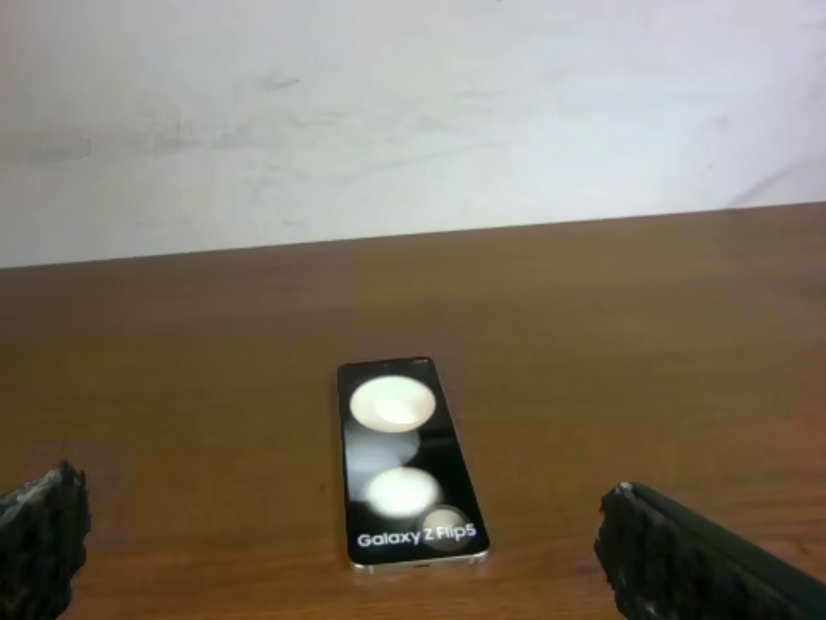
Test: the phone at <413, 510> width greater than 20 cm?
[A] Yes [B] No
[B]
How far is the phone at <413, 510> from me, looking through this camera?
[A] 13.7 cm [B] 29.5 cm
[B]
